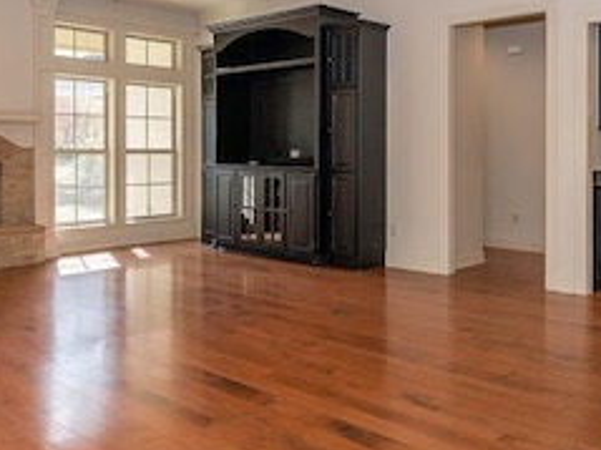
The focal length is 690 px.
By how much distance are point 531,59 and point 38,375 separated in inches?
256

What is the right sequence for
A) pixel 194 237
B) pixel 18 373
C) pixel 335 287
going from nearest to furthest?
pixel 18 373 < pixel 335 287 < pixel 194 237

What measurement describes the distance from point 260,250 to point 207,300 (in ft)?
7.29

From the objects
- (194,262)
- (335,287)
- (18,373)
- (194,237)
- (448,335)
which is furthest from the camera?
(194,237)

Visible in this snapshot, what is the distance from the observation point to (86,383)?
11.9 feet

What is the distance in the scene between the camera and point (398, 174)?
7.10 meters

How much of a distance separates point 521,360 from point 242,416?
175 centimetres

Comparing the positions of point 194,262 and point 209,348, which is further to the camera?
point 194,262

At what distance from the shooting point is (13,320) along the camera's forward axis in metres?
4.89

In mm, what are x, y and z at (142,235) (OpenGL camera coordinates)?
(-2018, -92, -8608)

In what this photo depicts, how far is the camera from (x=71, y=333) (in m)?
4.58

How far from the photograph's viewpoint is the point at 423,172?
22.6 feet

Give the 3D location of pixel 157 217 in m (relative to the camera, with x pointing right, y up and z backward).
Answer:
(-1.88, 0.13, -8.85)

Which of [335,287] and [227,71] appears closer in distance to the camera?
[335,287]

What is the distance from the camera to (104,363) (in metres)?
3.96

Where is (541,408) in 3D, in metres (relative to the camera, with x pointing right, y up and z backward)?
(1.12, -0.84, -3.39)

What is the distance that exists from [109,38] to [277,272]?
3704 millimetres

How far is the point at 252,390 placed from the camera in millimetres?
3571

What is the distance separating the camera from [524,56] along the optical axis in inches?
316

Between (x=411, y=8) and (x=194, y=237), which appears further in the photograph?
(x=194, y=237)

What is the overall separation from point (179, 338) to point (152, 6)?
5.39 meters

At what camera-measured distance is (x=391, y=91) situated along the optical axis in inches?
279

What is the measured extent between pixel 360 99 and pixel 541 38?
2.57 metres
